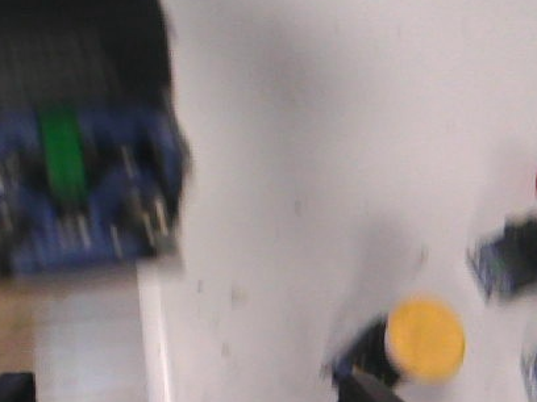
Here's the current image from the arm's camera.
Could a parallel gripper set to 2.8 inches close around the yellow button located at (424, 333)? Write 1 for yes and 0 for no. 1
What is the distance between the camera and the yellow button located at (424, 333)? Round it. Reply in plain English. The yellow button located at (424, 333) sits about 13 inches away.
